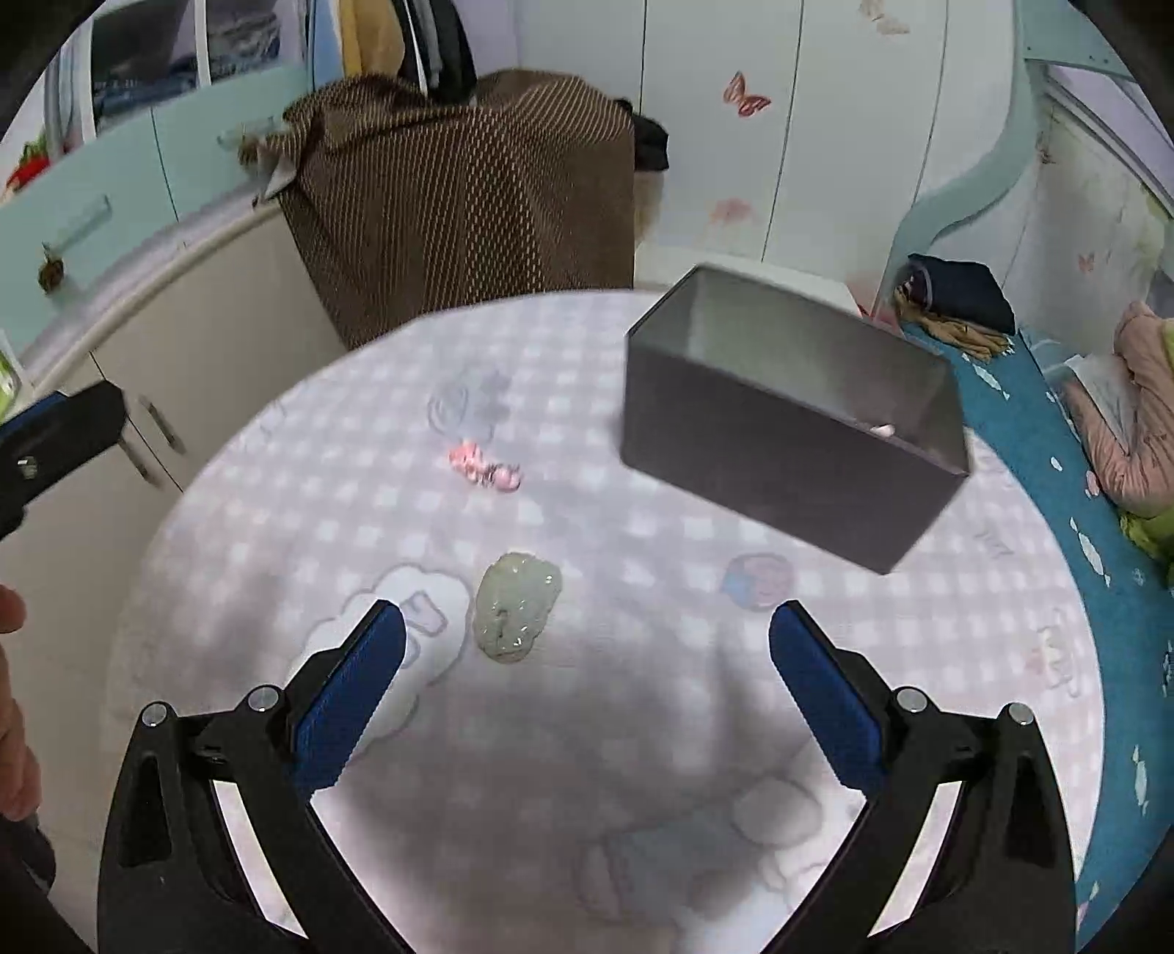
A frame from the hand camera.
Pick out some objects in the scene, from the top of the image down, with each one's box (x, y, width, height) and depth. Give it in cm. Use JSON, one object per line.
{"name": "brown striped cloth", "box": [266, 70, 368, 278], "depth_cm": 55.8}
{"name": "gray open box", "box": [621, 266, 349, 307], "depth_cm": 14.3}
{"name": "pink beaded hair tie", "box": [448, 441, 74, 52], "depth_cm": 21.4}

